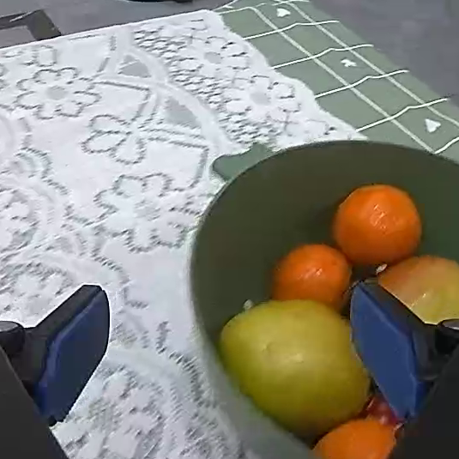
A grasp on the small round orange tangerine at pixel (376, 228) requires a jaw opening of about 1.8 inches.
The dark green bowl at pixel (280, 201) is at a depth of 12.7 inches.
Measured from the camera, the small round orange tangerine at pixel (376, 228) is 12.3 inches away.
